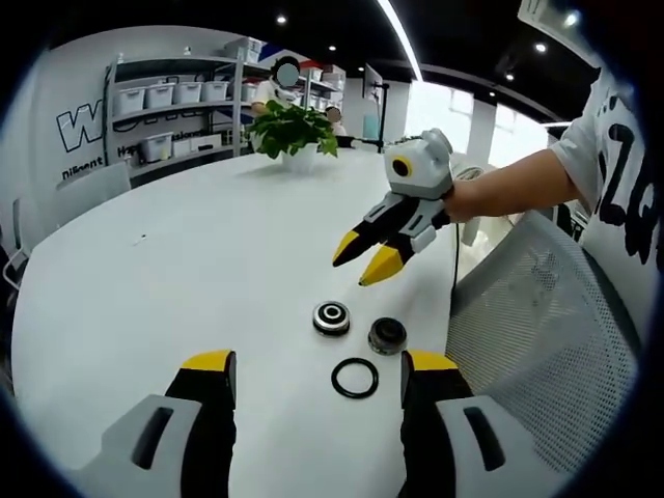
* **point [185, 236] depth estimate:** 15.2 inches
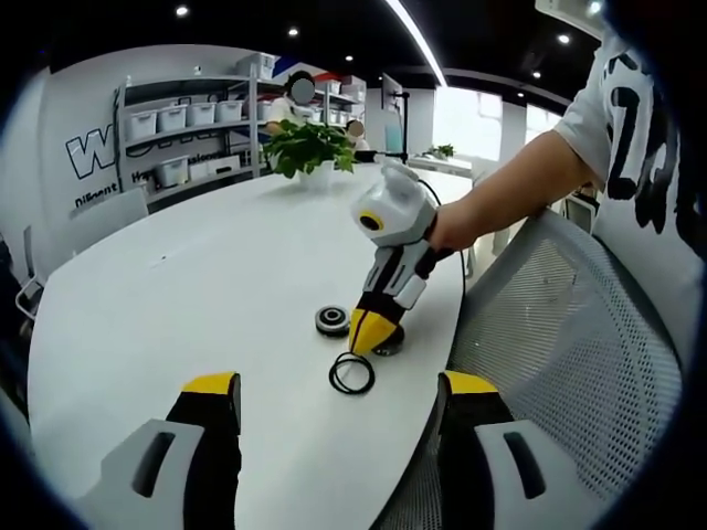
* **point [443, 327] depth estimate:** 11.2 inches
